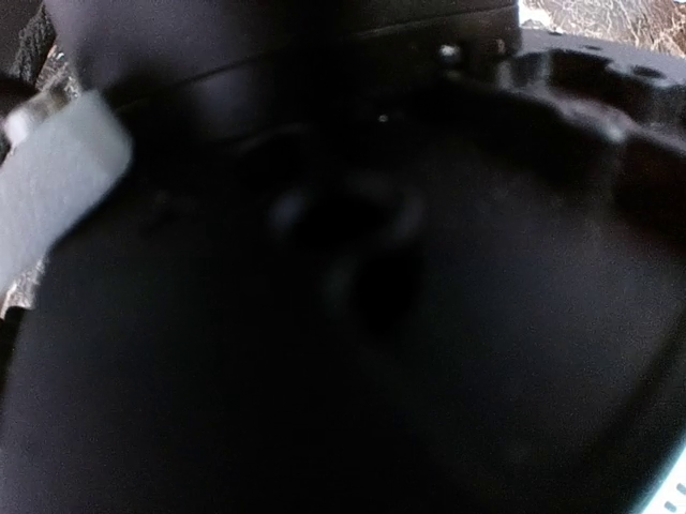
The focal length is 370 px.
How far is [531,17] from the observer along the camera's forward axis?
0.137m
